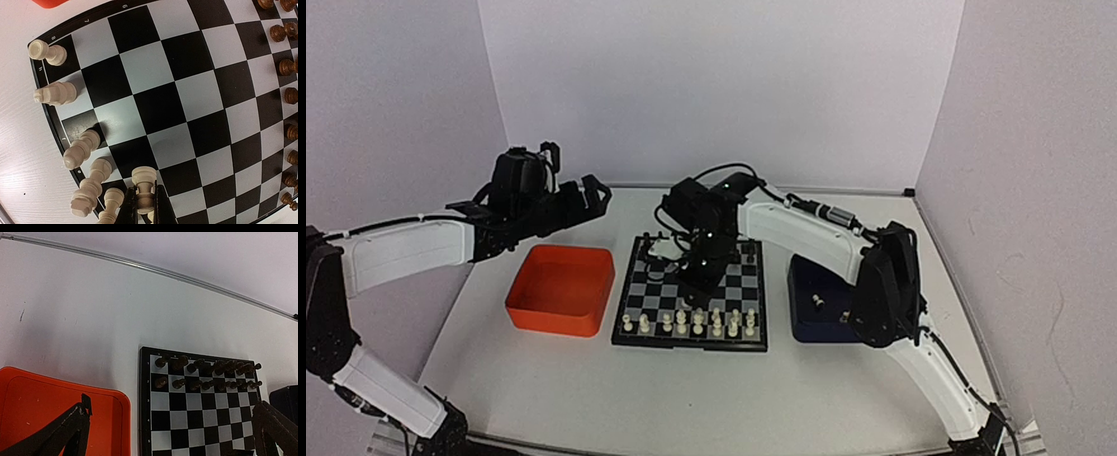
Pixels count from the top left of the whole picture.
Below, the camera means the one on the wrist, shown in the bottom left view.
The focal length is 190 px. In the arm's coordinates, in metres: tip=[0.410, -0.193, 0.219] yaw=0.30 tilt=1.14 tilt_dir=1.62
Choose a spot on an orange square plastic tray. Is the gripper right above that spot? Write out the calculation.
Orange square plastic tray: at (31, 405)
Where the gripper would land: (105, 427)
Error right in the image ≈ -0.116 m
Error up in the image ≈ 0.008 m
Image right, in the arm's axes = (cos(yaw), sin(yaw)) = (cos(0.30), sin(0.30)) = (0.955, 0.296)
Image up, in the arm's axes = (-sin(yaw), cos(yaw)) = (-0.296, 0.955)
Move = error right · image right + error up · image up = -0.116 · (0.955, 0.296) + 0.008 · (-0.296, 0.955) = (-0.113, -0.027) m
Target = tip + move = (0.410, -0.193) + (-0.113, -0.027) = (0.297, -0.220) m
Distance to move = √((-0.113)² + (-0.027)²) = 0.116 m
Lined up (within 0.02 m)? 0.116 ≥ 0.02, so no
